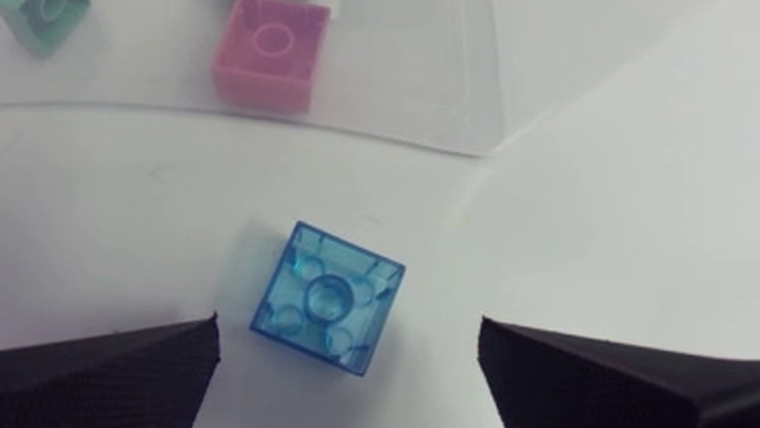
To fit around the translucent blue square duplo brick, the fingers should spread 1.2 in.
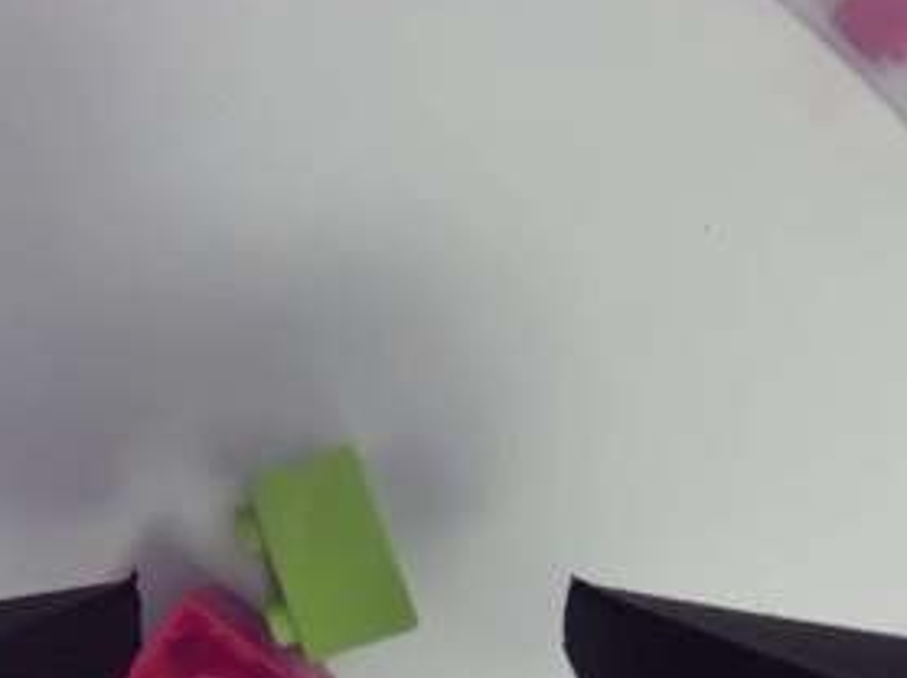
To fit around the green brick located at [308, 523], the fingers should spread 0.7 in.
